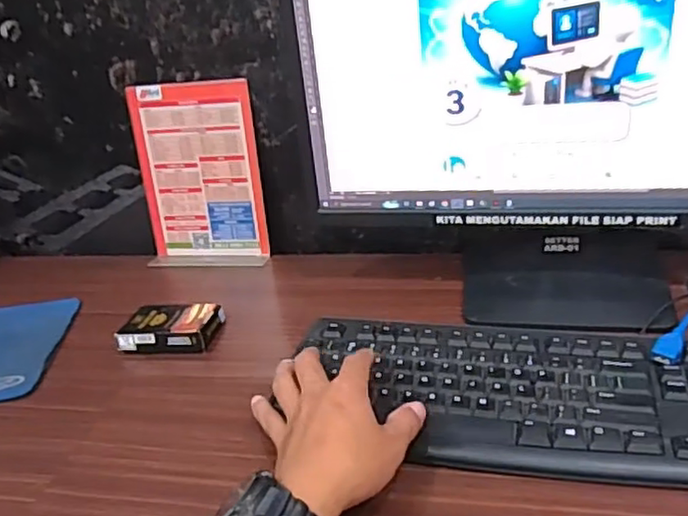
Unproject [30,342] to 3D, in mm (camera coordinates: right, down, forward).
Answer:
(-320, 87, 658)

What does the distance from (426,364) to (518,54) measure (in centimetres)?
27.5

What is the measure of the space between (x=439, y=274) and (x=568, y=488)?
315 millimetres

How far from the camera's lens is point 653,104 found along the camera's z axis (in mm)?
541

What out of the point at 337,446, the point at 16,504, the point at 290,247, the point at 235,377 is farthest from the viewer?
the point at 290,247

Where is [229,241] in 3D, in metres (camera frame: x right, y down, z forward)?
(-0.142, -0.021, 0.799)

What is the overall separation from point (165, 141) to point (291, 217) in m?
0.175

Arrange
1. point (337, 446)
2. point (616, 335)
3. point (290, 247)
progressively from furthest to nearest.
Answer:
point (290, 247) > point (616, 335) > point (337, 446)

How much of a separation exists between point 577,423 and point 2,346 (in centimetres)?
54.8

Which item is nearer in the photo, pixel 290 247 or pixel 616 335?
pixel 616 335

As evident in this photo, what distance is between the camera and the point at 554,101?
0.558 m

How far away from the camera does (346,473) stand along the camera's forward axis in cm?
38.3

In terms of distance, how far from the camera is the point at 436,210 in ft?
2.064

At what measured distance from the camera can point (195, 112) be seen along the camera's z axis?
752 millimetres

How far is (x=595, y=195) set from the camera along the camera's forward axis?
58.7 cm

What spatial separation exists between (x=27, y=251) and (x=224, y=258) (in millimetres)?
310

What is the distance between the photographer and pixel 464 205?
62.3cm

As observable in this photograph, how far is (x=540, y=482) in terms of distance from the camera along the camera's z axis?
43.4 centimetres

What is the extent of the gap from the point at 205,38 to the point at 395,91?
0.250 meters

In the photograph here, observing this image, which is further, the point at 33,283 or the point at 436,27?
the point at 33,283

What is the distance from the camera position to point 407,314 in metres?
0.649

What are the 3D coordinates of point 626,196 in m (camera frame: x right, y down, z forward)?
(0.255, -0.055, 0.581)

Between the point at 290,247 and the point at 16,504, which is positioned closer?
the point at 16,504
